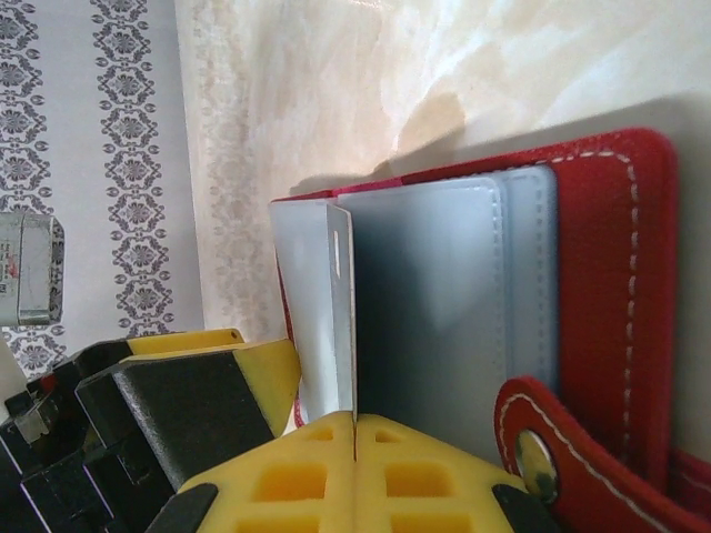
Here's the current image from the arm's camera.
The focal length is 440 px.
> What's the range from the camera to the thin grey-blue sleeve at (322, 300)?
0.139 m
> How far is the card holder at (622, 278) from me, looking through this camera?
0.057 m
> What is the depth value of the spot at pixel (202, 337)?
0.255 m
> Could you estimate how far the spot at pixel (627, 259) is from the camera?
0.056 m
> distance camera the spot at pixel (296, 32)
0.171 m
